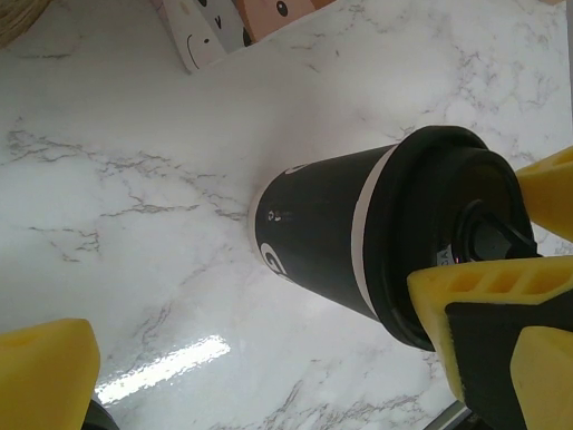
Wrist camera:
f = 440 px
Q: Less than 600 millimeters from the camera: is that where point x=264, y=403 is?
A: Yes.
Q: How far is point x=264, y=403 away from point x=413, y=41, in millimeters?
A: 270
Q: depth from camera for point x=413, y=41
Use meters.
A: 0.320
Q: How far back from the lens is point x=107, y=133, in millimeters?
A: 198
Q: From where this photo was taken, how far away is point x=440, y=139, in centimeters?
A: 16.0
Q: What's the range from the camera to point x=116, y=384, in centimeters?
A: 20.5
